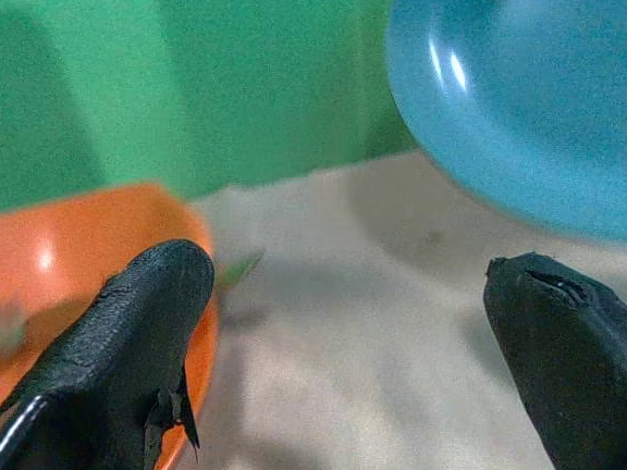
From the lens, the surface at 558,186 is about 0.19 m away.
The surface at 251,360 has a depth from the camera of 0.25 m.
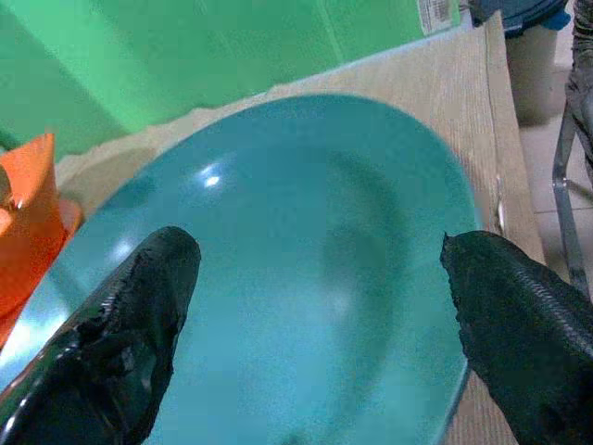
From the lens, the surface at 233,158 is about 0.24 m away.
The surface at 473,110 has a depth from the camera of 0.20 m.
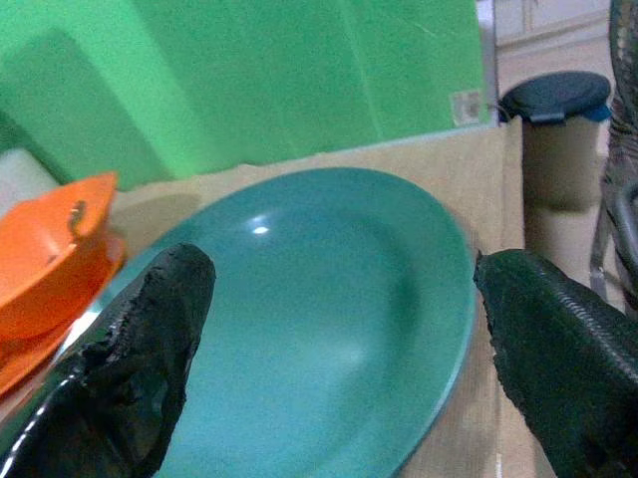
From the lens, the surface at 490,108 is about 0.31 m away.
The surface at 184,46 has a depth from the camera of 0.34 m.
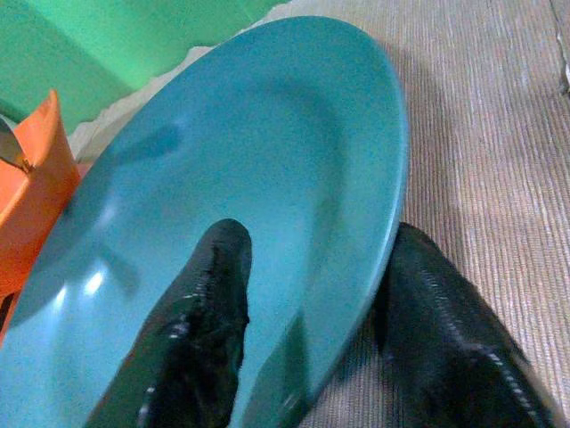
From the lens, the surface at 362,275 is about 0.08 m away.
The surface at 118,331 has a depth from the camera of 0.18 m.
